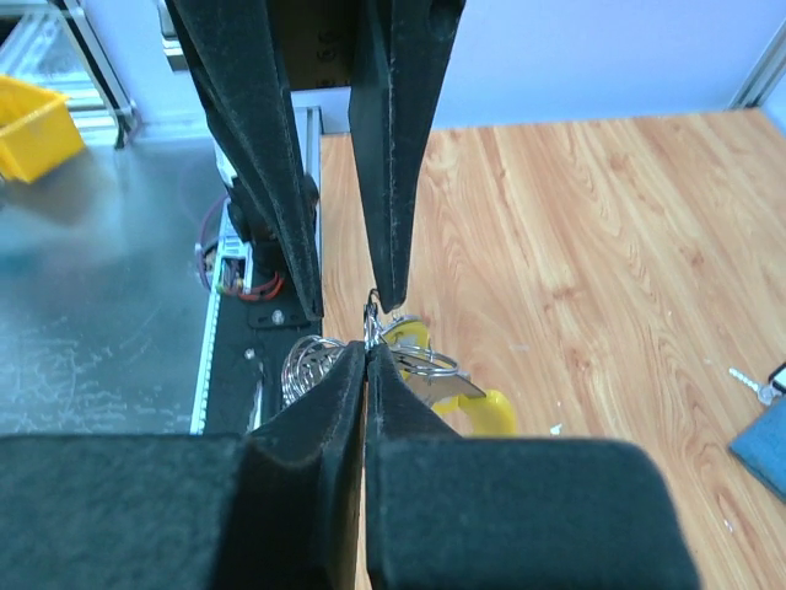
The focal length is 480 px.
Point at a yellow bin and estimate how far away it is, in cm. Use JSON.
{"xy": [39, 134], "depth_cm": 64.5}
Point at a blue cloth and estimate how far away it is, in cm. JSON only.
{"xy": [759, 448], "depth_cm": 43.8}
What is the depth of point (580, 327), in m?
0.536
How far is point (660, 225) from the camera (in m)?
0.623
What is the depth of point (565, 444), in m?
0.033
